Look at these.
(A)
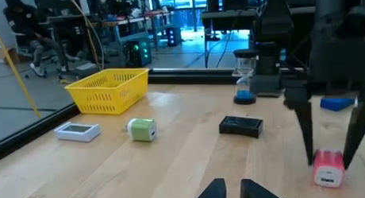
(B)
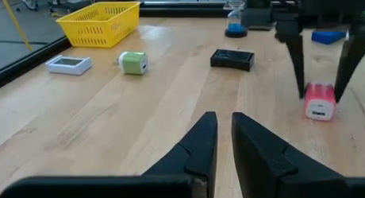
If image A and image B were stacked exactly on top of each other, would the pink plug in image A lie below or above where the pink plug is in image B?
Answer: Below
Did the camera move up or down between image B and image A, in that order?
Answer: Up
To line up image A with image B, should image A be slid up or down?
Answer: Up
